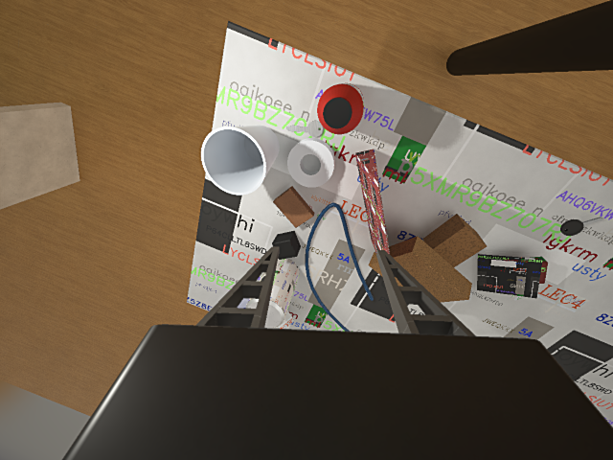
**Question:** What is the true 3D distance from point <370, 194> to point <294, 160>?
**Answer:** 13 cm

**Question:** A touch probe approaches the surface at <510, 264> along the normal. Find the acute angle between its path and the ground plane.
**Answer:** 70°

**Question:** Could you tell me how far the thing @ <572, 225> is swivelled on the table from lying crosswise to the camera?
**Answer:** 49°

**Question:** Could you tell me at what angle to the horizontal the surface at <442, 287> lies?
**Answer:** 29°

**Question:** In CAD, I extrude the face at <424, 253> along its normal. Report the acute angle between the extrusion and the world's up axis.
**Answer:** 60°

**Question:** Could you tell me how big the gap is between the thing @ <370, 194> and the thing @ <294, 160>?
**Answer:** 3 cm

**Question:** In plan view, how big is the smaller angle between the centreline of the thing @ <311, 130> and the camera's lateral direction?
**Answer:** 9°

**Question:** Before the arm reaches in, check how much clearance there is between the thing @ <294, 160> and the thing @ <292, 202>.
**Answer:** 2 cm

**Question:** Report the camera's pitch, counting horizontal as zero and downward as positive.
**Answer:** 59°

